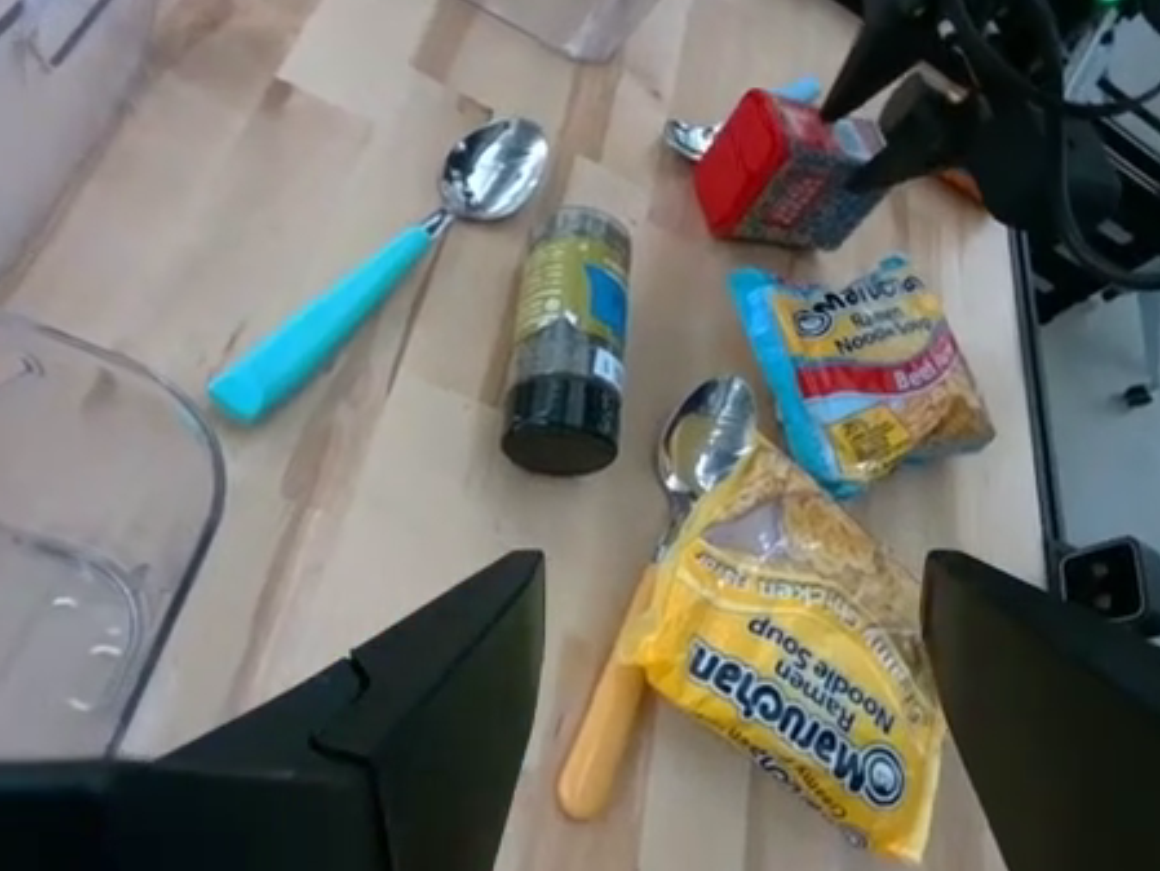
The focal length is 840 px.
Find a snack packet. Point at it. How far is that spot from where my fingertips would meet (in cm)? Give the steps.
Where the fingertips would meet: pixel (743, 583), depth ≈ 11.0 cm
Snack packet: pixel (776, 634), depth ≈ 31.6 cm
Ahead = object depth - fingertip depth = 31.6 - 11.0 = 20.6 cm
Right of the fingertips ≈ 3.2 cm
Down from the fingertips ≈ 5.5 cm
Total distance = √(ahead² + right² + down²) = √(20.6² + 3.2² + 5.5²) = 21.6 cm
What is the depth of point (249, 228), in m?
0.31
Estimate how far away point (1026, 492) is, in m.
0.49
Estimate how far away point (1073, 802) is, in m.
0.07
